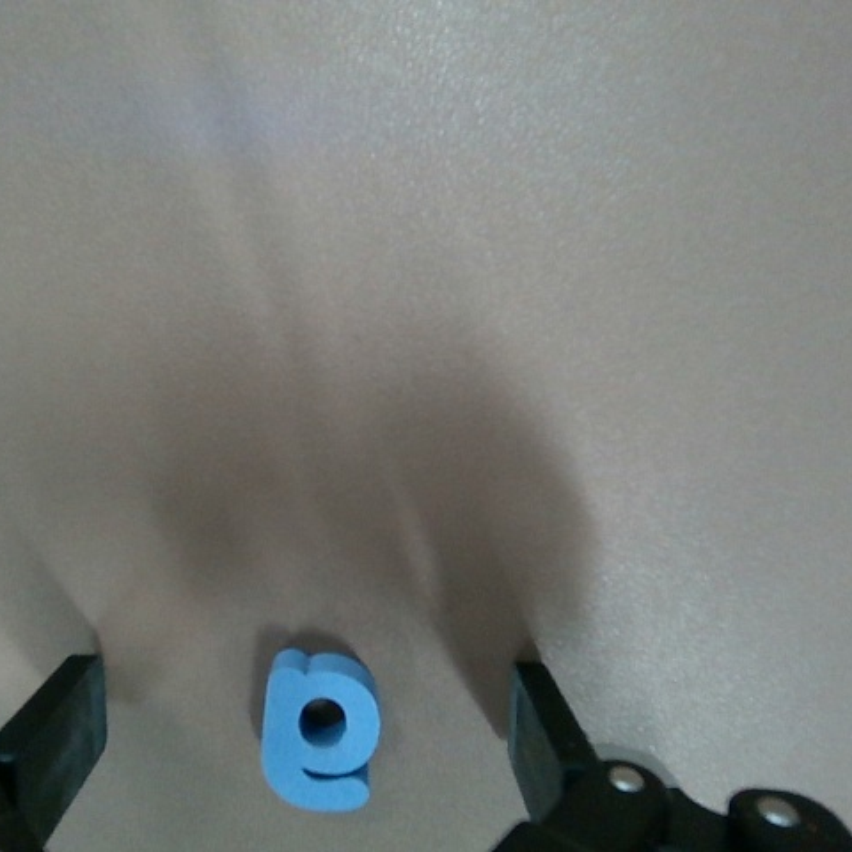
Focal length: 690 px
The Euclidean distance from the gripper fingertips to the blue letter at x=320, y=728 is two centimetres.
